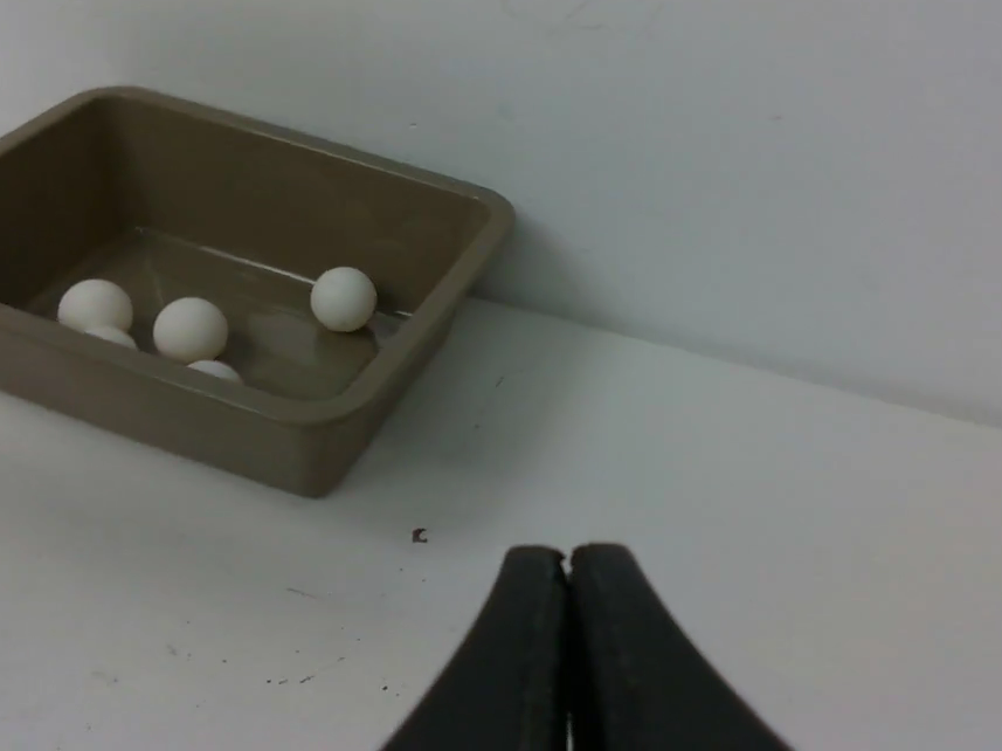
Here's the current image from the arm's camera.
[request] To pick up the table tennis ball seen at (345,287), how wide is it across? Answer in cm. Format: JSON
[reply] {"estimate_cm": 3.9}
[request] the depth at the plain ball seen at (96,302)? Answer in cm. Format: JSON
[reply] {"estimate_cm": 61.0}
